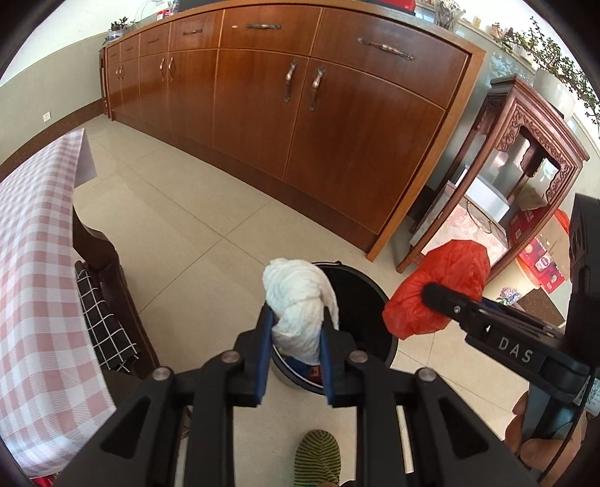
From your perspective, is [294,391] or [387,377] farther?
[294,391]

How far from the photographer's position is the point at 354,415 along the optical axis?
0.461 meters

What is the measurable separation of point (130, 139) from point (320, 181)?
131.1cm

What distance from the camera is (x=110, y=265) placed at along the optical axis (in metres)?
0.477

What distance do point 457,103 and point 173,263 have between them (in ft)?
2.899

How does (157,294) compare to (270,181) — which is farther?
(270,181)

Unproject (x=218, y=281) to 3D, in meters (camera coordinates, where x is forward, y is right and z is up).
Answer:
(0.631, -0.216, -0.075)

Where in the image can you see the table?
(34, 285)

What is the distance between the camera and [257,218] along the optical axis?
812 mm

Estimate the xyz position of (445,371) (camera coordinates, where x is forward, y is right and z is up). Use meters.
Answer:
(0.559, 0.502, -0.384)

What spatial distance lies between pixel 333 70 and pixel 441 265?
577 mm

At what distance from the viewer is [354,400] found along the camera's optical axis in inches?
2.61

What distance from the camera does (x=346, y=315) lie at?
0.505 m

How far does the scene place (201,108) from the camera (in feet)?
2.510

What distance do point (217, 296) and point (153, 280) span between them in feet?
0.691

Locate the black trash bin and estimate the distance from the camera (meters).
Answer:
[369, 300], 0.433 meters

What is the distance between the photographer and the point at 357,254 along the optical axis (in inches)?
31.20

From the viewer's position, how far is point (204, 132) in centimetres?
85.0

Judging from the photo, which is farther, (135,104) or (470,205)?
(135,104)

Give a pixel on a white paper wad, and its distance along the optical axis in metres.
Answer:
(298, 311), 0.095 metres
